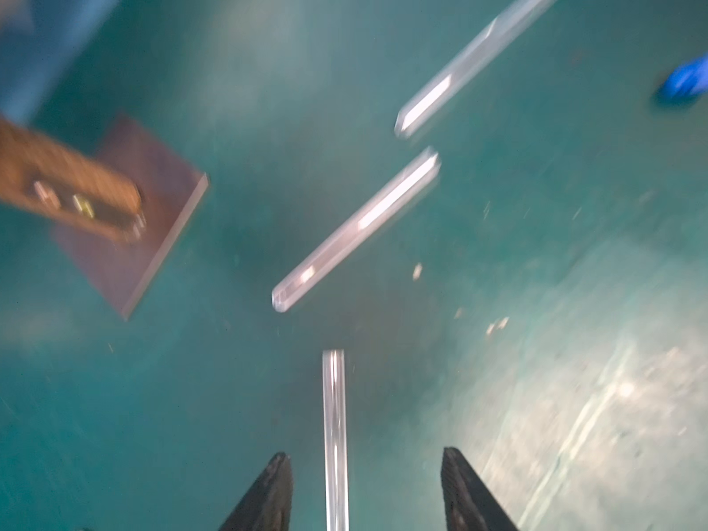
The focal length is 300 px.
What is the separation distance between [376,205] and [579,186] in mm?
127

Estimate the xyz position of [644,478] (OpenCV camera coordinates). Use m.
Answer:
(0.156, 0.106, 0.145)

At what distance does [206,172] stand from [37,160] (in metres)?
0.10

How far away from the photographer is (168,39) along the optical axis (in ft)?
1.01

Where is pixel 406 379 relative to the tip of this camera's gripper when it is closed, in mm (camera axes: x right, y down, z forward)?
(31, 13, 98)

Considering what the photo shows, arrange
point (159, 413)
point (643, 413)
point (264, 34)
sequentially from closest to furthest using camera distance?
point (643, 413) → point (159, 413) → point (264, 34)

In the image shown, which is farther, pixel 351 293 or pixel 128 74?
pixel 128 74

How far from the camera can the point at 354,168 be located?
0.744 feet

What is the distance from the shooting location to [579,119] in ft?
0.61

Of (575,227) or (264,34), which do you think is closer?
(575,227)

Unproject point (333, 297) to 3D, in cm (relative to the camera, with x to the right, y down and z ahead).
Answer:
(-1.5, 2.3, 21.4)

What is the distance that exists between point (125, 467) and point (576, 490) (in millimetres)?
330

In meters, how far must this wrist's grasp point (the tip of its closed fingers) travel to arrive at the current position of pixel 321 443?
0.12

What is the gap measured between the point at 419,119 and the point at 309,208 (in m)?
0.10

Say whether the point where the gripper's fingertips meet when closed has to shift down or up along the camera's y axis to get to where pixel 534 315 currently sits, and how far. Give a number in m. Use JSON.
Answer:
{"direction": "up", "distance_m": 0.029}

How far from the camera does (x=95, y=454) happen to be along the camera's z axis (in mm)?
254

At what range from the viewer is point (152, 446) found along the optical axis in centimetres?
23.8

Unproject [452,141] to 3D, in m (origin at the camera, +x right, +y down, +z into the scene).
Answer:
(0.068, -0.078, 0.208)

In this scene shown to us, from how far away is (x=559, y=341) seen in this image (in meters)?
0.17

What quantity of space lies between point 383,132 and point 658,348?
0.21 meters

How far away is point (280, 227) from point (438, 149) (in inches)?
5.06

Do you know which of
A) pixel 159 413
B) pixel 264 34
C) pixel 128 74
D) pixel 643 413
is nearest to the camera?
pixel 643 413

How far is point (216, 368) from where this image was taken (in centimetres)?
23.2

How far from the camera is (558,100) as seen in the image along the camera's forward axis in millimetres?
193

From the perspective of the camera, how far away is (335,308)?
212 millimetres

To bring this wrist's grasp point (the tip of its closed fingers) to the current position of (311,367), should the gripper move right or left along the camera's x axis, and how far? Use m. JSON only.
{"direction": "left", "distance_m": 0.034}

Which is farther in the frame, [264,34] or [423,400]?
[264,34]
